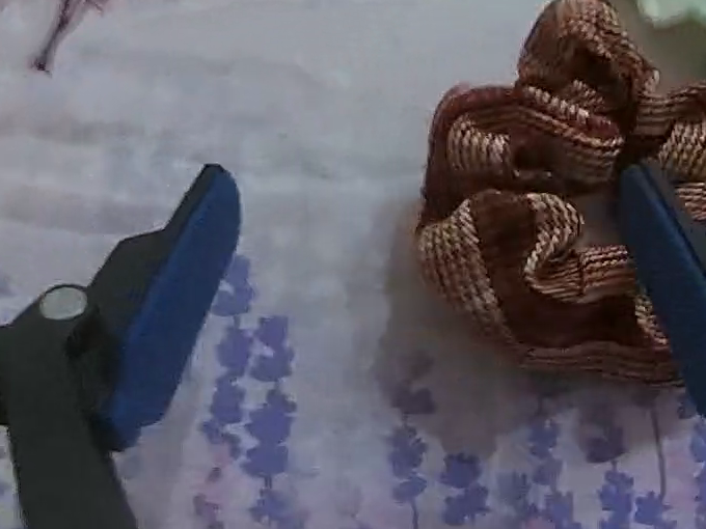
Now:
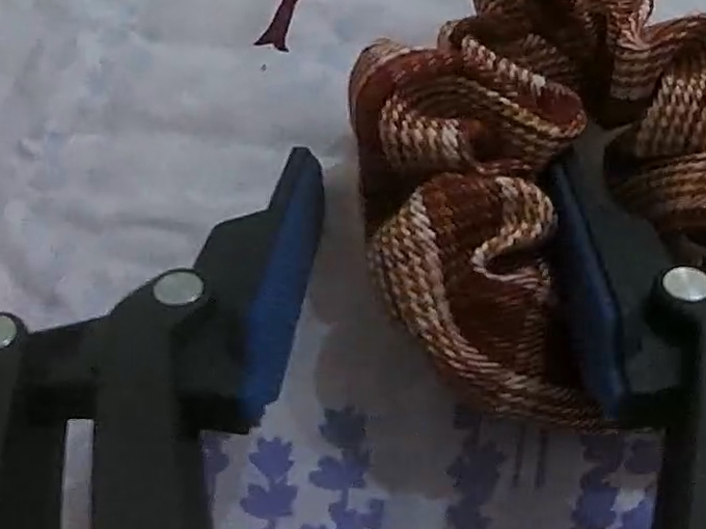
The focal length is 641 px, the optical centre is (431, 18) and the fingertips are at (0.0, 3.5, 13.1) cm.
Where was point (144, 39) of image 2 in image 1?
out of view
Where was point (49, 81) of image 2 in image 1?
out of view
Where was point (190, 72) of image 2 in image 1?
out of view
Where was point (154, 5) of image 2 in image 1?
out of view
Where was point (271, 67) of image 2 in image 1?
[38, 84]
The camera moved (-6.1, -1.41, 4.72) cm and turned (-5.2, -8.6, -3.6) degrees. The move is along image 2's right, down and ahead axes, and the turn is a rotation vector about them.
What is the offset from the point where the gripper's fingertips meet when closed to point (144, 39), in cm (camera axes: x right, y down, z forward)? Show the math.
In image 1: out of view, so can't triangulate
Depth by eye ~ 15.1 cm
Right of the camera ~ -7.3 cm
Down from the camera ~ 0.5 cm
From the fingertips = (right, down, depth) - fingertips = (-7.3, 0.5, 15.1) - (0.0, 3.5, 13.1) = (-7.3, -3.0, 2.0) cm
Between the fingers? no
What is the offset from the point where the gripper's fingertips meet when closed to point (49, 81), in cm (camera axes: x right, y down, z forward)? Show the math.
In image 1: out of view, so can't triangulate
Depth by eye ~ 14.2 cm
Right of the camera ~ -9.8 cm
Down from the camera ~ 1.6 cm
From the fingertips = (right, down, depth) - fingertips = (-9.8, 1.6, 14.2) - (0.0, 3.5, 13.1) = (-9.8, -1.9, 1.1) cm
Between the fingers? no
